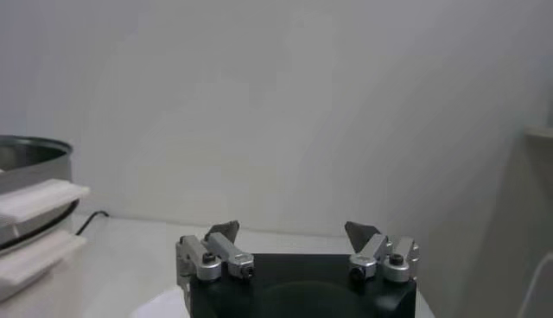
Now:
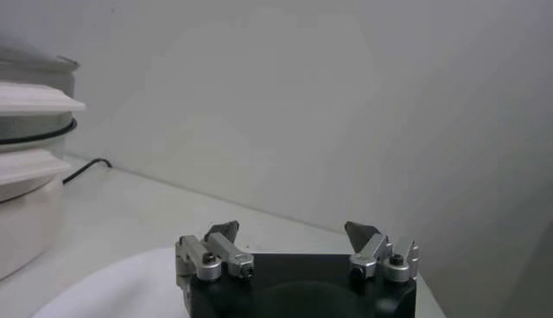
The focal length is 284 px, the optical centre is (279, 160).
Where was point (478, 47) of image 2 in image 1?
[412, 58]
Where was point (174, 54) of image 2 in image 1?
[148, 106]
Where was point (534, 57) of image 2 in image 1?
[459, 60]
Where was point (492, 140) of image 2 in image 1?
[440, 134]
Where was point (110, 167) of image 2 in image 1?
[108, 216]
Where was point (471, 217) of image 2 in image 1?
[436, 202]
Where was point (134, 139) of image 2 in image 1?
[126, 188]
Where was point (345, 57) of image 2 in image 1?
[301, 84]
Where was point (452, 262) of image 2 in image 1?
[428, 243]
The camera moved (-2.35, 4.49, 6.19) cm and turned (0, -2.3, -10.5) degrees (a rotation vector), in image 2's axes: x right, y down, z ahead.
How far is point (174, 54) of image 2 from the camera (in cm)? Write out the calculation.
In image 1: (148, 106)
Lens distortion: small
With the camera's turn undone = (148, 106) rotated by (0, 2.3, 10.5) degrees = (173, 85)
Parallax in y = 85 − 54 = 31 px
Pixels from centre = 85 − 160 = -75 px
Depth = (focal length × move down − pixels from centre × move ahead) ÷ parallax = (284 × 4.49 − (-75) × 6.19) ÷ 31 = (1275.16 − (-464.25)) ÷ 31 = 1739.41 ÷ 31 = 56.1 cm
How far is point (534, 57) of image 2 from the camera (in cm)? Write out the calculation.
In image 1: (459, 60)
Lens distortion: small
With the camera's turn undone = (459, 60) rotated by (0, 2.3, 10.5) degrees = (491, 94)
Parallax in x = 491 − 534 = -43 px
Pixels from centre = 491 − 279 = 212 px
Depth = (focal length × move right − pixels from centre × move ahead) ÷ parallax = (284 × (-2.35) − 212 × 6.19) ÷ (-43) = (-667.4 − 1312.28) ÷ (-43) = -1979.68 ÷ (-43) = 46.0 cm
